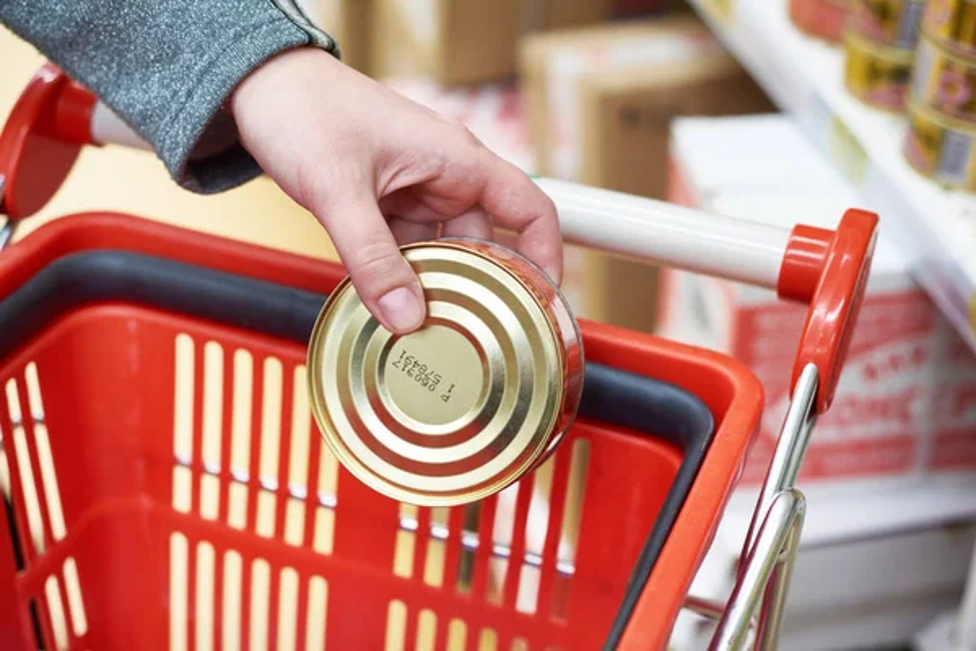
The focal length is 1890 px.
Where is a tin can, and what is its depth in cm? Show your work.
Position in the image: (448, 376)
Edge pixels: (327, 445), (568, 311)
Size in pixels = √((568 − 327)² + (445 − 311)²) = 276 px
True size ≈ 11.5 cm
Distance = focal length × true size ÷ size in pixels = 1890 × 11.5 ÷ 276 = 78.8 cm
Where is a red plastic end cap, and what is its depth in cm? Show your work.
Position in the image: (836, 301)
Edge pixels: (817, 412), (859, 210)
Size in pixels = √((859 − 817)² + (412 − 210)²) = 206 px
True size ≈ 8.4 cm
Distance = focal length × true size ÷ size in pixels = 1890 × 8.4 ÷ 206 = 77.1 cm
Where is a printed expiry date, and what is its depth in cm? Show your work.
Position in the image: (422, 375)
Edge pixels: (399, 357), (451, 396)
Size in pixels = √((451 − 399)² + (396 − 357)²) = 65 px
True size ≈ 2.8 cm
Distance = focal length × true size ÷ size in pixels = 1890 × 2.8 ÷ 65 = 81.4 cm
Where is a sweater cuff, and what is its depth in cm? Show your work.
Position in the image: (205, 117)
Edge pixels: (183, 186), (277, 15)
Size in pixels = √((277 − 183)² + (186 − 15)²) = 195 px
True size ≈ 8.3 cm
Distance = focal length × true size ÷ size in pixels = 1890 × 8.3 ÷ 195 = 80.4 cm
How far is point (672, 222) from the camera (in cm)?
82.1
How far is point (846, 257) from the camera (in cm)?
78.3
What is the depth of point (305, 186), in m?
0.780
